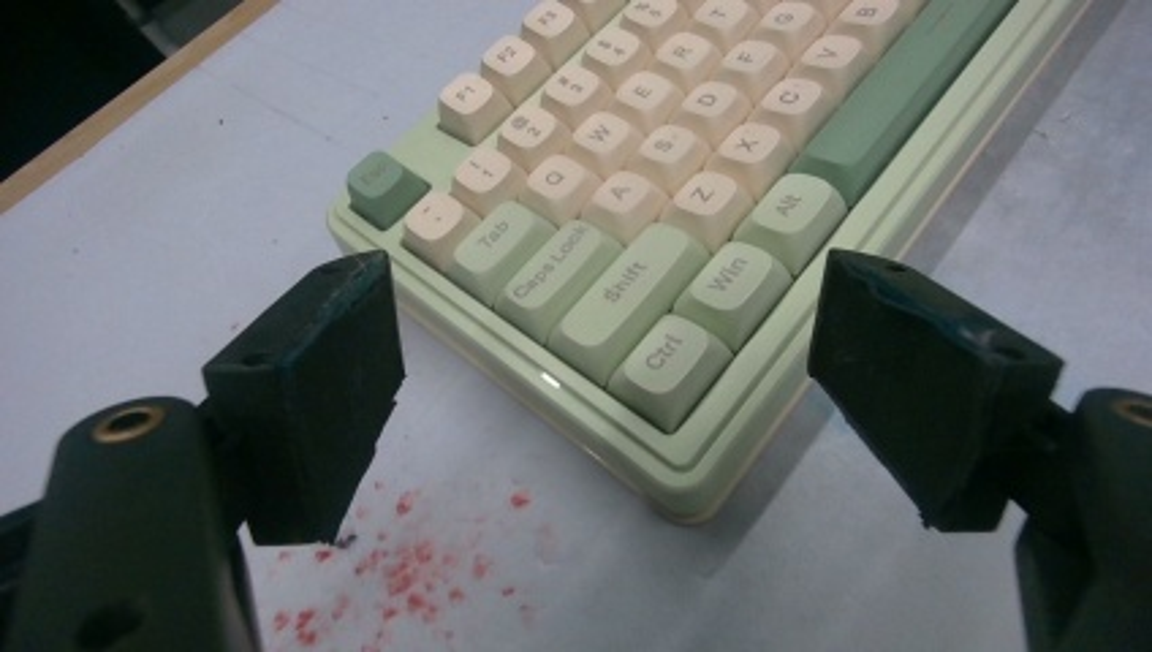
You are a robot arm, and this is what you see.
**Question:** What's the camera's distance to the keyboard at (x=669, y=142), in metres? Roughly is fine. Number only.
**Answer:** 0.15

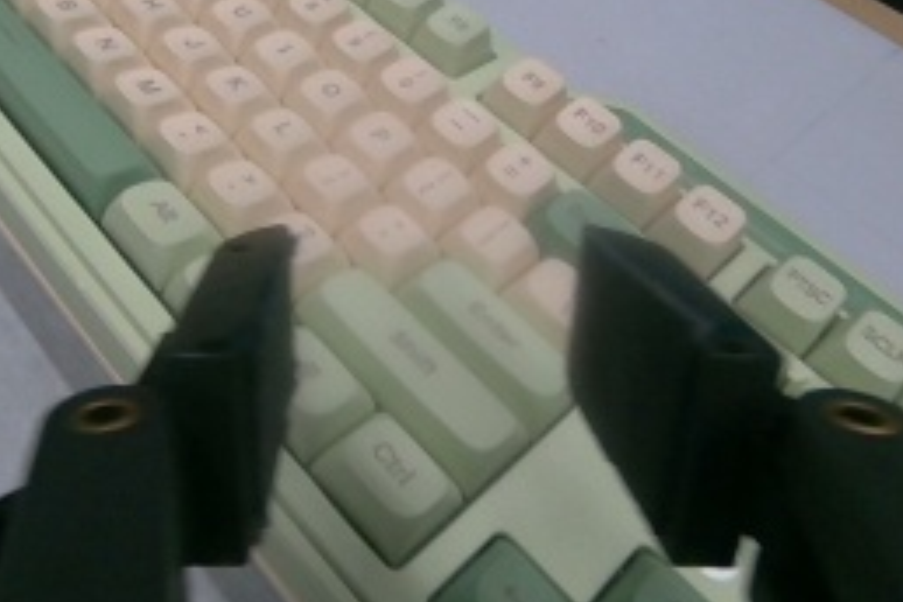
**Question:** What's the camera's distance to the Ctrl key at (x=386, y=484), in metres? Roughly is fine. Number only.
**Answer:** 0.13

